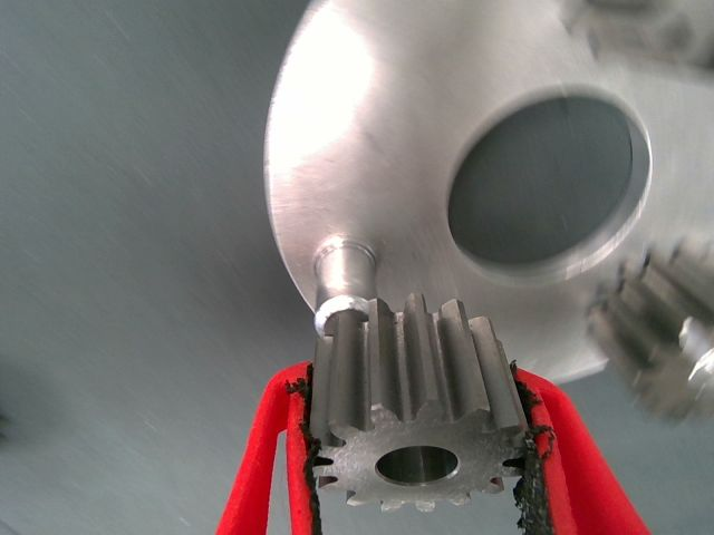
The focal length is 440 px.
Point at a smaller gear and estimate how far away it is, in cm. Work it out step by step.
Location: (653, 326)
Edges: (652, 253), (652, 410)
Size in the image = 410 - 253 = 157 px
Physical size ≈ 4.4 cm
Depth = focal length · physical size / size in the image = 440 · 4.4 / 157 = 12.3 cm
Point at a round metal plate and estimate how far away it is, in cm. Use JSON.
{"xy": [391, 88], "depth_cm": 9.5}
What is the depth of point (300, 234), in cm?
11.3
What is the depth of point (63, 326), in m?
0.127
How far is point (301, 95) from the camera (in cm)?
9.6
